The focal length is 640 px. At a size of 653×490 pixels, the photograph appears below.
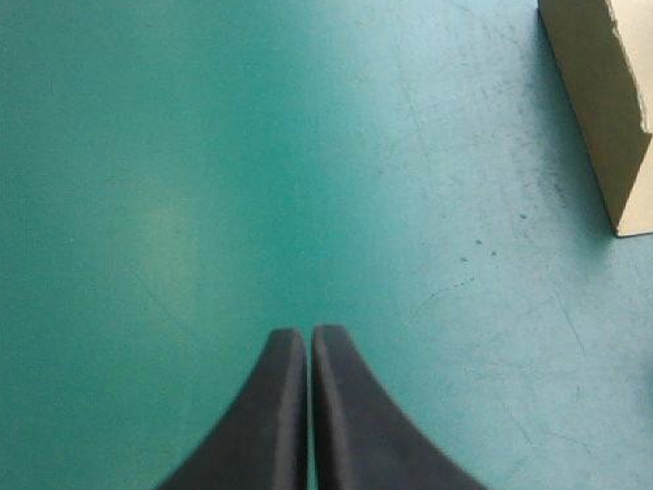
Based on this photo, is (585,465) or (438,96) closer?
(585,465)

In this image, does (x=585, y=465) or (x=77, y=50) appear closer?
(x=585, y=465)

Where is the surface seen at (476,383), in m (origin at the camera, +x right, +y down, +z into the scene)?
(0.077, 0.071, 0.342)

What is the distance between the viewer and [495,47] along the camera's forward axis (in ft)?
1.407

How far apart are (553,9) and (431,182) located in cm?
13.1

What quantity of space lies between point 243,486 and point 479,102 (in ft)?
1.238

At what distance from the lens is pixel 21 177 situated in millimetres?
465

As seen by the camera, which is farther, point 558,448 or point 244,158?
point 244,158

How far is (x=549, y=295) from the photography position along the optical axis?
1.159 ft

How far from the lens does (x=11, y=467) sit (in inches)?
14.66

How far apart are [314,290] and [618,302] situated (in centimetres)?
16.1

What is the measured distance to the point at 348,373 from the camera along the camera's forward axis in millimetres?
98

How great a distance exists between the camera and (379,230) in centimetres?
38.9

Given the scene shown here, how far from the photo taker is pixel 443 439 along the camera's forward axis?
33.3 cm

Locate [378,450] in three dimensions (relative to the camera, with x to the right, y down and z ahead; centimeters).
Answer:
(0.6, 2.4, 7.9)

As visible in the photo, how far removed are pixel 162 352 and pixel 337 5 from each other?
279 millimetres

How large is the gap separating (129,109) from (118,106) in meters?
0.011

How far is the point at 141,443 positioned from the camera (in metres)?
0.363

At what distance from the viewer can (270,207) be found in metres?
0.412

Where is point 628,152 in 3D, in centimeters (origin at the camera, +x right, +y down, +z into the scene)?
(14.3, -4.4, 31.3)

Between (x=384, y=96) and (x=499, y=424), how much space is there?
0.218m
